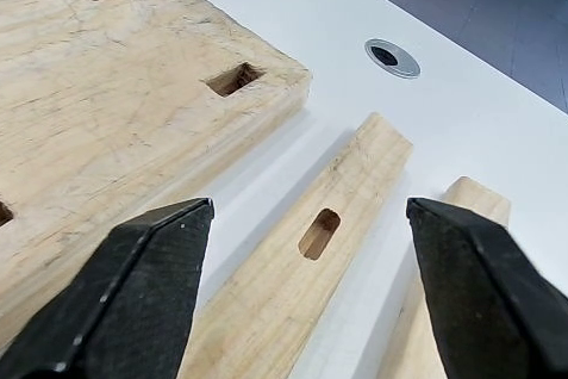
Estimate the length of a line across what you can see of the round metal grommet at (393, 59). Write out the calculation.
Actual span ≈ 5.7 cm
Endpoints: (366, 42), (418, 75)
Apparent span = sqrt((418 - 366)^2 + (75 - 42)^2) = 62 px
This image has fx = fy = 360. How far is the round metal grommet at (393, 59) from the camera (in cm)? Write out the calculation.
Depth = focal length * actual span / apparent span = 360 * 5.7 / 62 = 33.1 cm
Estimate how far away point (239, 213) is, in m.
0.171
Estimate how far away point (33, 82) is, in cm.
14.2
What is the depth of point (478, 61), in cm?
40.5
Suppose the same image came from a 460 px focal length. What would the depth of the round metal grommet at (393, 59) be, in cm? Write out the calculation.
Depth = focal length * actual span / apparent span = 460 * 5.7 / 62 = 42.3 cm
